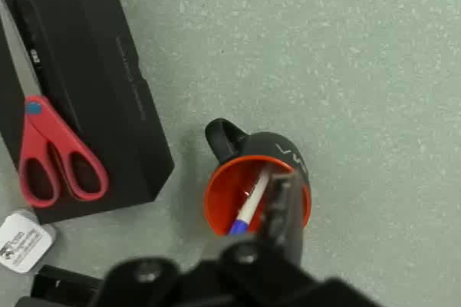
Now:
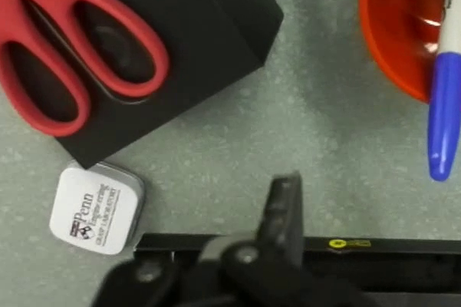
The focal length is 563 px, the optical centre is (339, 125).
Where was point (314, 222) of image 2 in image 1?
hidden
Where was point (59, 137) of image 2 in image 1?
[35, 206]
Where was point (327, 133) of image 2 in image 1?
[179, 235]
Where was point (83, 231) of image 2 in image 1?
[8, 253]
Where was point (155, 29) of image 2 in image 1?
[106, 171]
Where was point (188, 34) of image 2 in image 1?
[121, 178]
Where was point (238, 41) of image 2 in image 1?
[144, 187]
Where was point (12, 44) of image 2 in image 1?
[33, 159]
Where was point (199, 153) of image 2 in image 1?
[99, 226]
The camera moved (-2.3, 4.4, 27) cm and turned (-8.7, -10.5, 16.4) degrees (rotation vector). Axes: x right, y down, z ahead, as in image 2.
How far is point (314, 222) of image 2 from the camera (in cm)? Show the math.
Same point in image 1: hidden, so can't triangulate
Depth by eye ~ 35.9 cm
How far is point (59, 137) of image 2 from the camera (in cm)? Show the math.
Same point in image 1: (35, 206)
Lens distortion: small
Without the rotation = (35, 206) rotated by (8.7, 10.5, -16.4) degrees = (180, 179)
Shift in x = 180 - 59 = 121 px
Pixels from centre = 180 - 339 = -159 px
Depth = (focal length * move right - pixels from centre * move ahead) / shift = (563 * (-2.3) - (-159) * 27) / 121 = (-1294.9 - (-4293)) / 121 = 2998.1 / 121 = 24.8 cm
